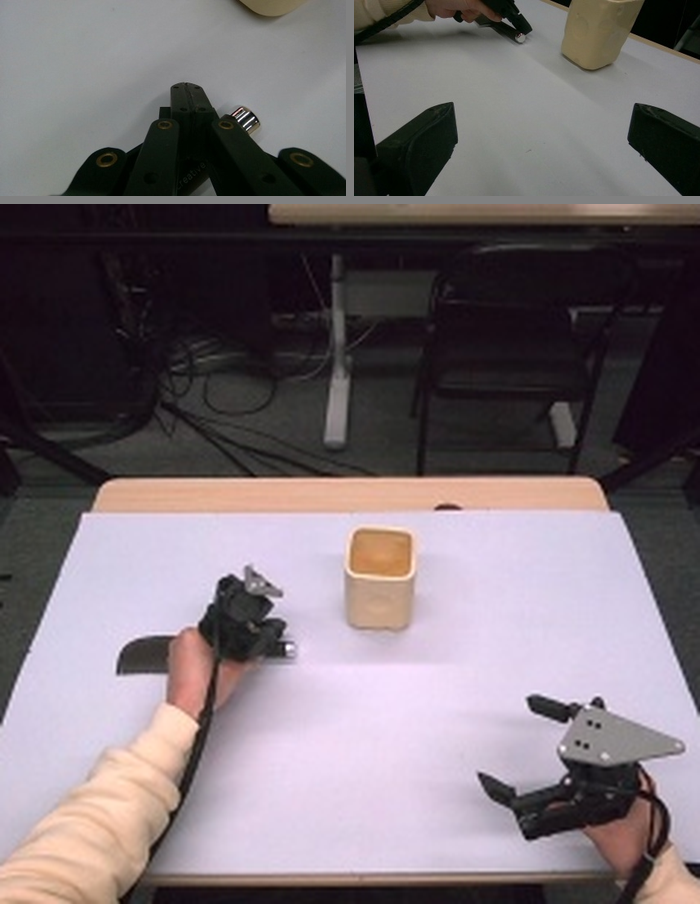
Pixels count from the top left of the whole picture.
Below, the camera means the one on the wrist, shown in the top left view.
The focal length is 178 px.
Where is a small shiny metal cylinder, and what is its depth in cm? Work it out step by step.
Pixel: (246, 119)
Opposite edges: (238, 108), (255, 129)
Apparent size = √((255 - 238)² + (129 - 108)²) = 27 px
Real size ≈ 1.5 cm
Distance from the camera = focal length × real size / apparent size = 178 × 1.5 / 27 = 9.9 cm
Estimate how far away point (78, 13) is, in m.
0.147
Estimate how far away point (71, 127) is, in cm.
11.3
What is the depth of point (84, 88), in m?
0.122
